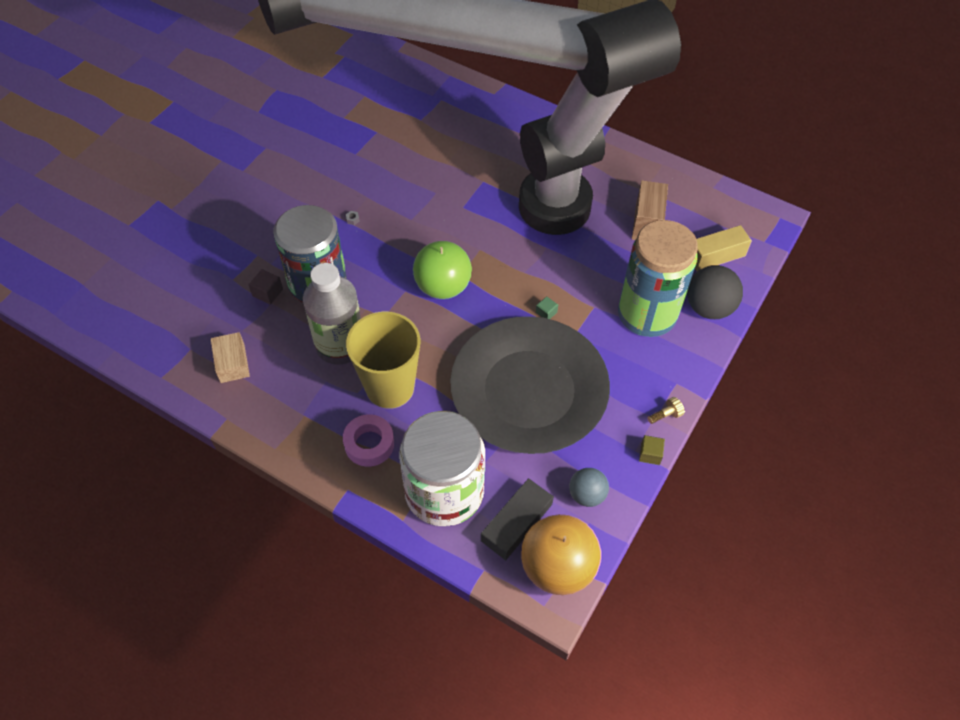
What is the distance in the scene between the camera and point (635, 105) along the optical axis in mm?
2693

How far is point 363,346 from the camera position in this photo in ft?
3.47

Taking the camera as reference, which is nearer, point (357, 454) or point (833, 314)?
point (357, 454)

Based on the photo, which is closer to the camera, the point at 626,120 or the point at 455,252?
the point at 455,252

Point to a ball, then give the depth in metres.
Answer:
(589, 487), 0.989 metres

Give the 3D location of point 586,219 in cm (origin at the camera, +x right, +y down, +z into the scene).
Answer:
(14.0, -18.5, 122.6)

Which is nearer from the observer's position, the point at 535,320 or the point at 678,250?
the point at 678,250

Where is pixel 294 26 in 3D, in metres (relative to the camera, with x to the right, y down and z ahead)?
(-0.209, -0.375, 1.047)

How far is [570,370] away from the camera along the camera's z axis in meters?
1.11

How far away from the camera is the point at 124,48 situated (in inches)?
55.54

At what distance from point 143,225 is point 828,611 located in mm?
1516

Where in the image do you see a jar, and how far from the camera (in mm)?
(442,468), 920 mm

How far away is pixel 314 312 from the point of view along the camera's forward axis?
1034mm

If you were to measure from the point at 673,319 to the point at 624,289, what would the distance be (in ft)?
0.23

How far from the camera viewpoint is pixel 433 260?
1.12m

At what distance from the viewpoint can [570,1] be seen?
293.9 centimetres

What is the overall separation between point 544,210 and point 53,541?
1385 millimetres

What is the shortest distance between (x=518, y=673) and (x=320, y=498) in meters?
0.97

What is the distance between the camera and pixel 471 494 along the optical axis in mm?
960
